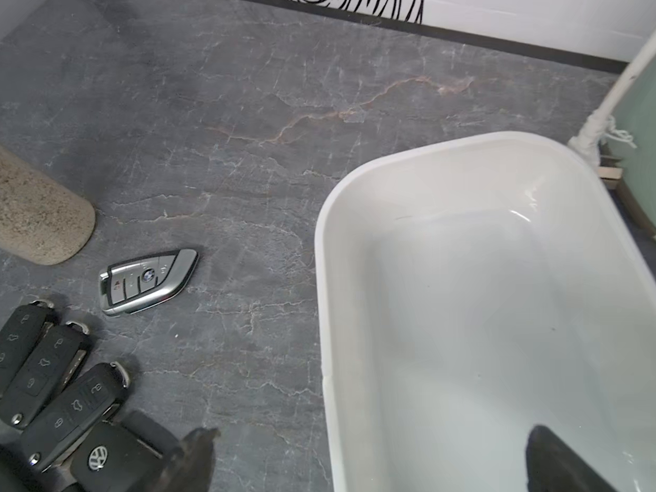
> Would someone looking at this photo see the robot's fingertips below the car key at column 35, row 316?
Yes
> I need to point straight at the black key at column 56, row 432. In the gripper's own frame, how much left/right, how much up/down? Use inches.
Left by 8.1 inches and down by 4.8 inches
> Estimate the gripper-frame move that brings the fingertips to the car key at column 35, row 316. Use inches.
Left by 10.1 inches, down by 3.4 inches and forward by 5.9 inches
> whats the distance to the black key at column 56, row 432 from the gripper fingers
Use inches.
Approximately 10.0 inches
